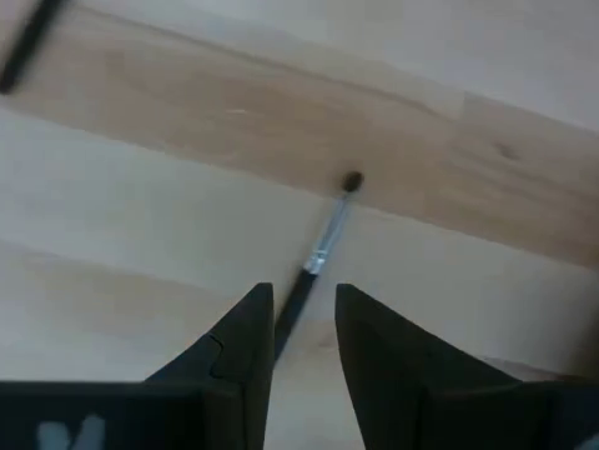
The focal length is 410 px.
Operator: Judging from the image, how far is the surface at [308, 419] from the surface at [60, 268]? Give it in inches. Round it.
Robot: 4 inches
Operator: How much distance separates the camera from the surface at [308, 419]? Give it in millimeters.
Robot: 162 millimeters
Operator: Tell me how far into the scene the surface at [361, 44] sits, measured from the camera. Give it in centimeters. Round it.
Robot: 12 centimeters
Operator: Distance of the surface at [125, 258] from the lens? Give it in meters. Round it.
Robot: 0.13 meters
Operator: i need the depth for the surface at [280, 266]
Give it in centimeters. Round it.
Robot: 14 centimeters
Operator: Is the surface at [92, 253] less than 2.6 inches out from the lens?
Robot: no
